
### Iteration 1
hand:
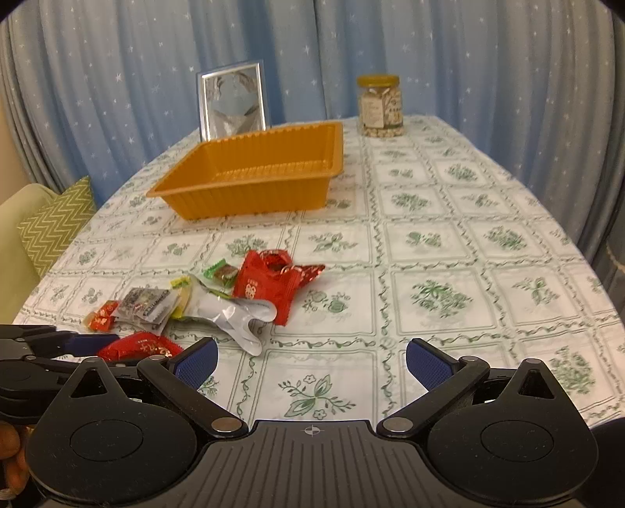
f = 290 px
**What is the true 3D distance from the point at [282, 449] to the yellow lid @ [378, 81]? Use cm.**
The distance is about 64.2 centimeters.

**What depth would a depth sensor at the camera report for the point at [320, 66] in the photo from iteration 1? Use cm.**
That's 70.2 centimeters.

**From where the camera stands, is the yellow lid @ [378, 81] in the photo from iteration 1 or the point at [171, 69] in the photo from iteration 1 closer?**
Should be the yellow lid @ [378, 81] in the photo from iteration 1.


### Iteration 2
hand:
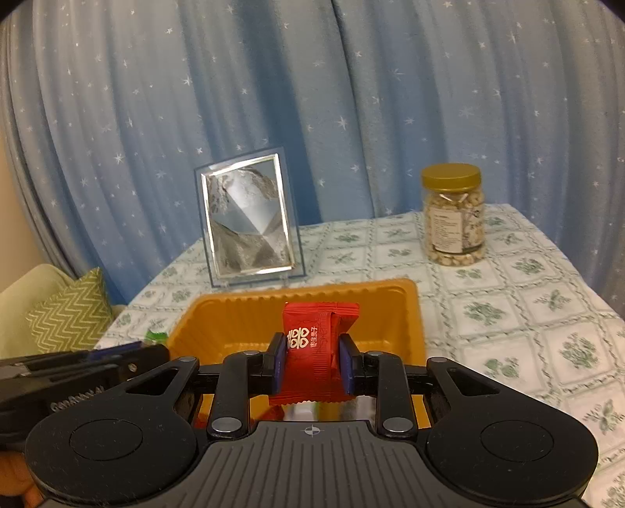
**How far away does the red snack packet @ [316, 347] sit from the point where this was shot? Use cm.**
13.2 centimeters.

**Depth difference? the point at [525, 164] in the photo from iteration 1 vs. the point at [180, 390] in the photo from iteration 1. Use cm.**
Around 68.0 centimeters, I think.

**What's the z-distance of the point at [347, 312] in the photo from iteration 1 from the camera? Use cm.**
24.0 centimeters or so.

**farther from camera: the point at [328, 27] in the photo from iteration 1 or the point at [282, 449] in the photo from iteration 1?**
Looks like the point at [328, 27] in the photo from iteration 1.

